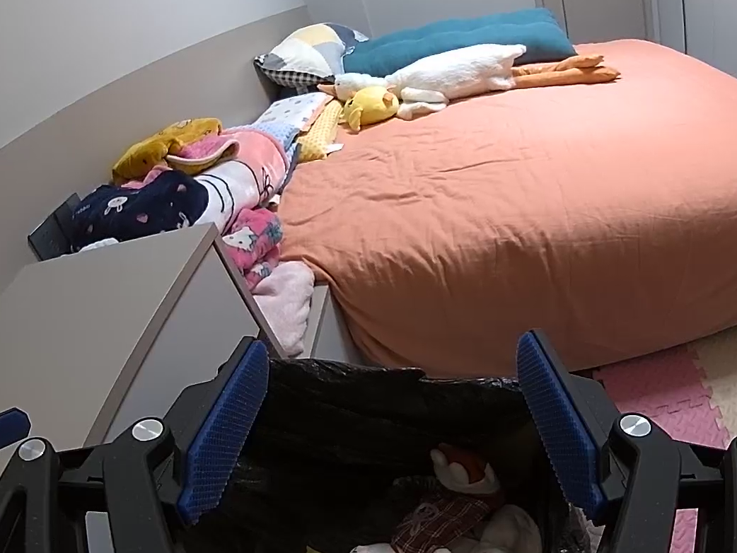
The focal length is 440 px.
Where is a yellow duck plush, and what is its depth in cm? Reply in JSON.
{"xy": [368, 105], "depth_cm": 150.7}
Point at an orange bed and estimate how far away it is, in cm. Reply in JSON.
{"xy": [569, 194], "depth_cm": 90.8}
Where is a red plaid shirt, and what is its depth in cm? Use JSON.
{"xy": [438, 522], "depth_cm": 35.1}
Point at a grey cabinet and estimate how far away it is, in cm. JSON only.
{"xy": [109, 307], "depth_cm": 41.3}
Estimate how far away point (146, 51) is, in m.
1.057
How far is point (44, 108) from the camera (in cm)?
68.6
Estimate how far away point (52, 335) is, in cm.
39.2
